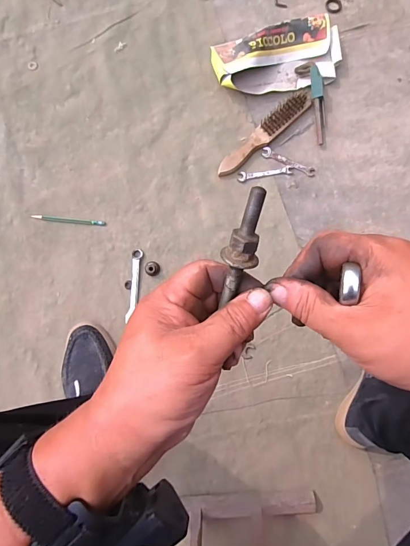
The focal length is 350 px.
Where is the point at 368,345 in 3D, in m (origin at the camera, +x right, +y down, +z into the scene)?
(0.090, 0.040, 0.194)

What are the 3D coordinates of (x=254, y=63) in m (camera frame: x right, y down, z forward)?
(0.104, -0.442, 0.728)

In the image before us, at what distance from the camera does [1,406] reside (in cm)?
71.3

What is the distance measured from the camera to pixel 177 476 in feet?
2.24

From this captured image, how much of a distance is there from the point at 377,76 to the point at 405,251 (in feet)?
2.47

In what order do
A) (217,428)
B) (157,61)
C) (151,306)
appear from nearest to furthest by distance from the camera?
(151,306) → (217,428) → (157,61)

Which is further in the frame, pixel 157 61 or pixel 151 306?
pixel 157 61

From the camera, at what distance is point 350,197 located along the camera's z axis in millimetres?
732

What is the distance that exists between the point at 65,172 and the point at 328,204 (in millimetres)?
561

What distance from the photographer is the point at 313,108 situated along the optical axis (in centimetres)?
73.8

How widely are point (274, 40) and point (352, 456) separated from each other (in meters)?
0.86

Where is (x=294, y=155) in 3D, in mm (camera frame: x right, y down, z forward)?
(194, -254, 748)

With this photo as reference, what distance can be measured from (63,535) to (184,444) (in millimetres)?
528

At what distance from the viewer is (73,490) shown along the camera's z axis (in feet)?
0.65

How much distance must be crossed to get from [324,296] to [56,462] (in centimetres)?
17.7

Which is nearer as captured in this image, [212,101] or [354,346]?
[354,346]

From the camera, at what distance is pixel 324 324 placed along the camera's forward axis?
0.21 meters

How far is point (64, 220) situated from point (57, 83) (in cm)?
30.8

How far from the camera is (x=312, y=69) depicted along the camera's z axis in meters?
0.73

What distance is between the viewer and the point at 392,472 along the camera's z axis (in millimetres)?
673

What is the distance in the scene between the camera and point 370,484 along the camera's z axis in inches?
26.53

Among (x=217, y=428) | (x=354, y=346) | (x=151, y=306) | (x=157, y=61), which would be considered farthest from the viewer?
(x=157, y=61)

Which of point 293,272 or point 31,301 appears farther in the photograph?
point 31,301
